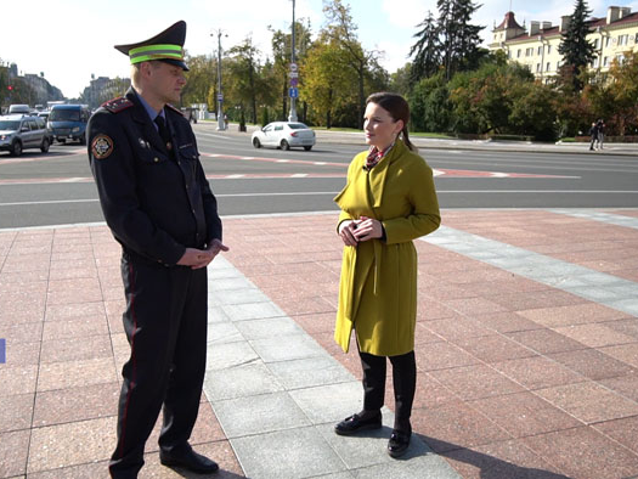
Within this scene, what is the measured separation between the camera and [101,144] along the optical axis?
7.87 ft

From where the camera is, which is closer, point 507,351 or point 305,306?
point 507,351

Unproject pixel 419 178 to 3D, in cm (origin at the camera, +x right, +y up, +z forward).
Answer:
(50, 31, 295)

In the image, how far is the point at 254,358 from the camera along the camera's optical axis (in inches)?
170

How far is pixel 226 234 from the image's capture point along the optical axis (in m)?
8.85

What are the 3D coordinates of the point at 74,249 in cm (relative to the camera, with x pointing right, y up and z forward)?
(-314, -13, 759)

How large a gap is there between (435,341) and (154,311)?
273 cm

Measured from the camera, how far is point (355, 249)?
313cm

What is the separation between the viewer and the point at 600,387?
153 inches

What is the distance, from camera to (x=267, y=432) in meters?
3.28

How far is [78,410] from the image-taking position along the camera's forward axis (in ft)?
11.5

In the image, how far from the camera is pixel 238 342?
4.62 m

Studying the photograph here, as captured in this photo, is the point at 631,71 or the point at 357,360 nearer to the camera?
the point at 357,360

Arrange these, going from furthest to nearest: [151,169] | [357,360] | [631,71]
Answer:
1. [631,71]
2. [357,360]
3. [151,169]

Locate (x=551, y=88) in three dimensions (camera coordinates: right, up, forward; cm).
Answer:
(1884, 1228, 4786)

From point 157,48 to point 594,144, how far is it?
4140cm

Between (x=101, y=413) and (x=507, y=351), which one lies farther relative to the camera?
(x=507, y=351)

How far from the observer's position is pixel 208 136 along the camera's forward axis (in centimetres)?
4576

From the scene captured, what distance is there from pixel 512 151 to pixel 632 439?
3343 cm

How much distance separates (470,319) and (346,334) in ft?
7.58

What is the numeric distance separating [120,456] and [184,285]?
817 millimetres

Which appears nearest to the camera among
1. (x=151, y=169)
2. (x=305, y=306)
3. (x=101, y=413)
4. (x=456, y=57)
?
(x=151, y=169)

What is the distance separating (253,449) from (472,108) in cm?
5092
